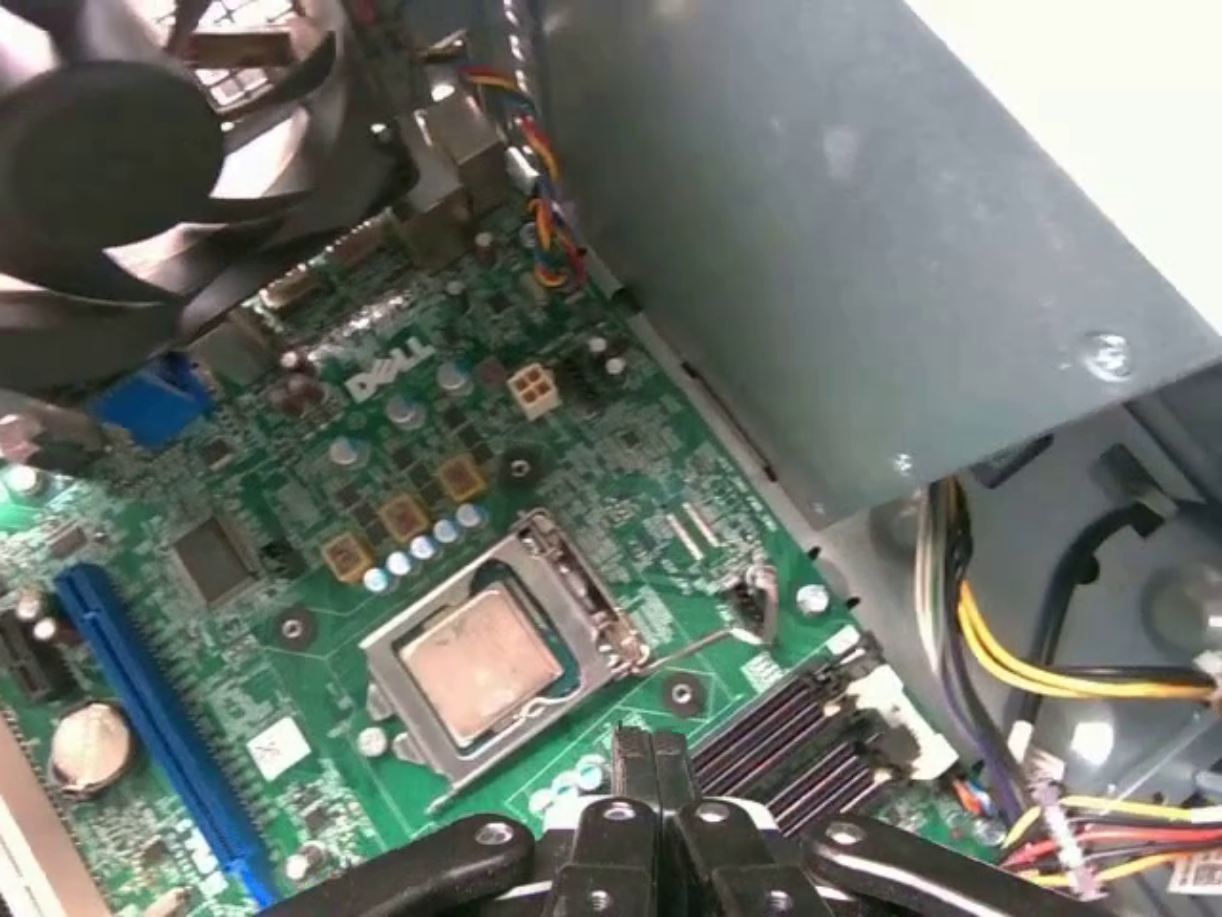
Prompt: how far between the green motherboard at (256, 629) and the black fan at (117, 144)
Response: distance from the green motherboard at (256, 629) to the black fan at (117, 144) is roughly 128 mm

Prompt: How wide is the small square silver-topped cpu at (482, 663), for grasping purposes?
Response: A gripper closing on the small square silver-topped cpu at (482, 663) needs an opening of about 33 mm.

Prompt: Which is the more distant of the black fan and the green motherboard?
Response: Checking the black fan against the green motherboard, the farther from the camera turns out to be the green motherboard.

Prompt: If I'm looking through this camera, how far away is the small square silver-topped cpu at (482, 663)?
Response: The estimated depth of the small square silver-topped cpu at (482, 663) from the camera is 194 mm.

